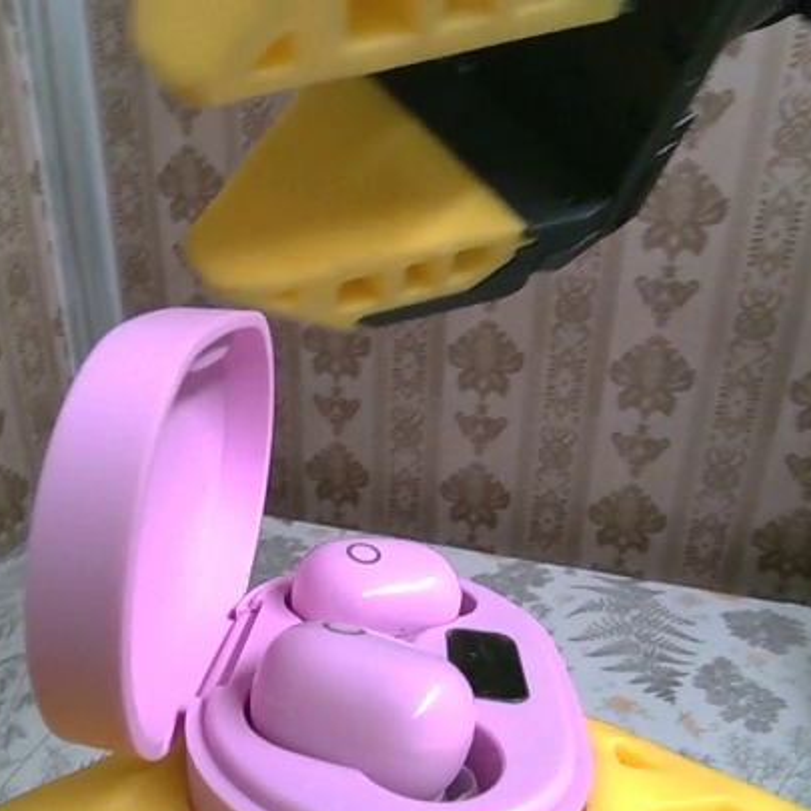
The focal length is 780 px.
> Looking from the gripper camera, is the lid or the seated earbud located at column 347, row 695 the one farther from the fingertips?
lid
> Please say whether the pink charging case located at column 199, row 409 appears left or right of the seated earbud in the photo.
left
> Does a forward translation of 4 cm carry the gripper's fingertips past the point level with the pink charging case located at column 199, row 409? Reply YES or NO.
YES
